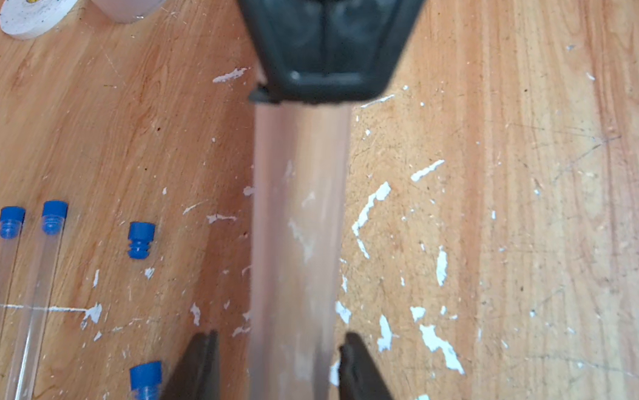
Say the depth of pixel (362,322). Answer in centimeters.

21.5 cm.

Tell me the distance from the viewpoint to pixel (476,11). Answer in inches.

9.7 in.

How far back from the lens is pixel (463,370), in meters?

0.198 m.

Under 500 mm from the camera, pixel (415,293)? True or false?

True.

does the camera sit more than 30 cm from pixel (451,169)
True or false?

False.

